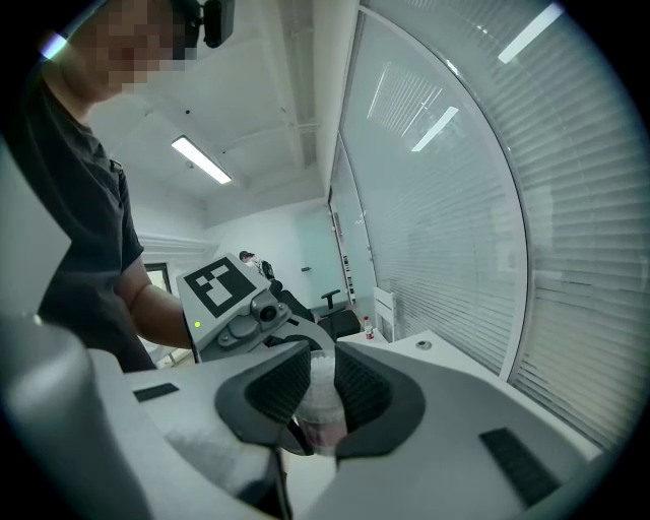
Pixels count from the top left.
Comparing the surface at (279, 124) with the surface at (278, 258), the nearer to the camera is the surface at (279, 124).
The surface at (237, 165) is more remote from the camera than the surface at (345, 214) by 0.70m.
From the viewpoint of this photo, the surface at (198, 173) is 2.21m away.
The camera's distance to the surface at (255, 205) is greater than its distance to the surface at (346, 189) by 1.68m.
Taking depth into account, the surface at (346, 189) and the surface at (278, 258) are 2.22m apart.
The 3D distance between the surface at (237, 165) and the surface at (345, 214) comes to 2.58m.
